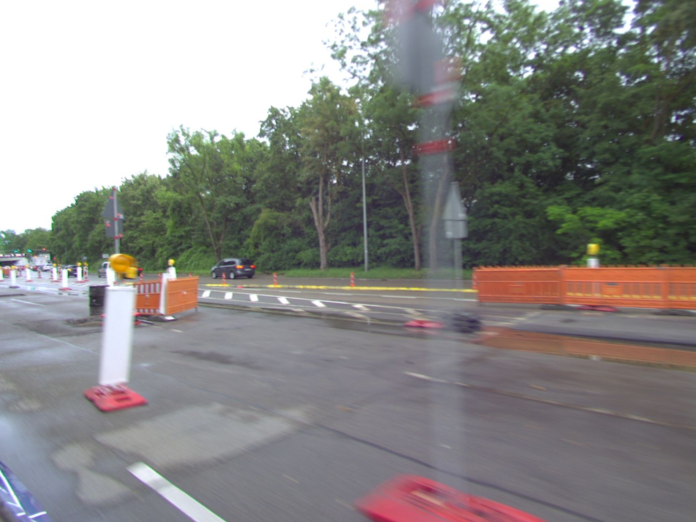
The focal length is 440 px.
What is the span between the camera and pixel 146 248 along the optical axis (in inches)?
2222

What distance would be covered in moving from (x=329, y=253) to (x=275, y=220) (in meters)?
7.05

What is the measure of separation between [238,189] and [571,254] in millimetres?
30531

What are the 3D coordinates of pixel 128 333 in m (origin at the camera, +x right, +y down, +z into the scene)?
(-5.07, 1.63, 10.14)

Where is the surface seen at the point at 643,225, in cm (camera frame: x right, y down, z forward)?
(1374, -159, 2037)

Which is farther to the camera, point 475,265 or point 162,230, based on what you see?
point 162,230

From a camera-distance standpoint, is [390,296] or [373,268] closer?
[390,296]

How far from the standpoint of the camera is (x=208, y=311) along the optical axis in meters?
14.4

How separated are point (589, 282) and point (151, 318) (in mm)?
11285

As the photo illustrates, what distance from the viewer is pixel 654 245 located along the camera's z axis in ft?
65.6

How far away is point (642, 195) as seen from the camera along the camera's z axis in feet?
66.5

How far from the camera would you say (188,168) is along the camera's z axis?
132 feet

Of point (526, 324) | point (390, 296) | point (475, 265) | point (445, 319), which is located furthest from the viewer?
point (475, 265)

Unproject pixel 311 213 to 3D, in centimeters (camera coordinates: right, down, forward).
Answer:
(-310, -391, 3747)

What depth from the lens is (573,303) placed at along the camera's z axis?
432 inches

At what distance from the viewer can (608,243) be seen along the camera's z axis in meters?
23.5

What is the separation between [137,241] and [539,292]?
61462 mm

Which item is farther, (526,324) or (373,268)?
(373,268)

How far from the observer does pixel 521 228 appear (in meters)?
23.0

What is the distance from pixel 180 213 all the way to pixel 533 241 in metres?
44.2

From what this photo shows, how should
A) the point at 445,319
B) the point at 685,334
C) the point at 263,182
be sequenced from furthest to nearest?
the point at 263,182
the point at 445,319
the point at 685,334

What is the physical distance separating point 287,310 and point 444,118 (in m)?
12.2

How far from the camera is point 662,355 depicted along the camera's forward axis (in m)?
9.90
